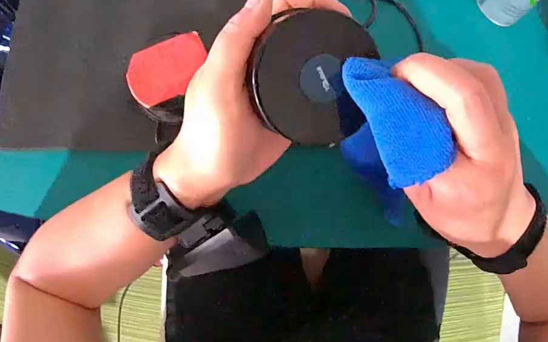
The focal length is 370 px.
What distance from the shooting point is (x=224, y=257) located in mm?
260

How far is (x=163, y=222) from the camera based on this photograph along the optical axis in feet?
0.740

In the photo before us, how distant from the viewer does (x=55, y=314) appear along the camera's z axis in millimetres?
244

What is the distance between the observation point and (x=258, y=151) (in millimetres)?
224

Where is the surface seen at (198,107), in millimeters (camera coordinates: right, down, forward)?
(-40, -32, 190)

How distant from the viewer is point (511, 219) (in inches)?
8.13

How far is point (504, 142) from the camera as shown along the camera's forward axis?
157mm

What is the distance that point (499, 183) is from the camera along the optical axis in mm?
161

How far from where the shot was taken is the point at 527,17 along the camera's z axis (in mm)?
362

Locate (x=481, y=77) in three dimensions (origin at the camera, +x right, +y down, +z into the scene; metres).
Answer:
(0.100, -0.043, 0.156)

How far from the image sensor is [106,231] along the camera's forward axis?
23.4 cm
